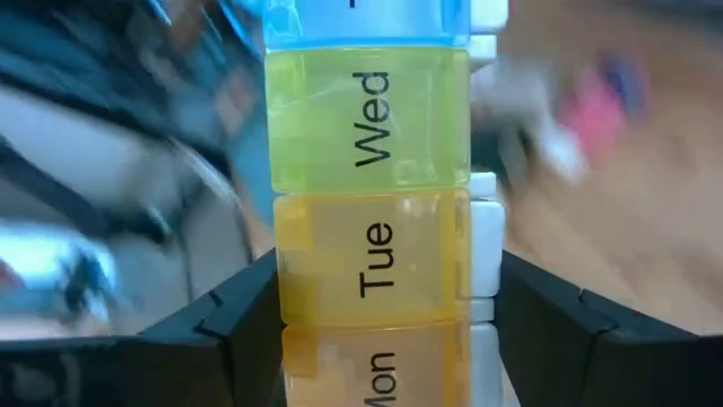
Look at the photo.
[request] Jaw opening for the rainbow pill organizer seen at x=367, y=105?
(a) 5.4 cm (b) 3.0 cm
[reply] b
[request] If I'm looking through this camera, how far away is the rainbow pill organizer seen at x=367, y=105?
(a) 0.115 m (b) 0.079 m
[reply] b
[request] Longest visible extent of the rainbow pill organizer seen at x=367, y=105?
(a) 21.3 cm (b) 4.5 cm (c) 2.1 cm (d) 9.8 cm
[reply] b
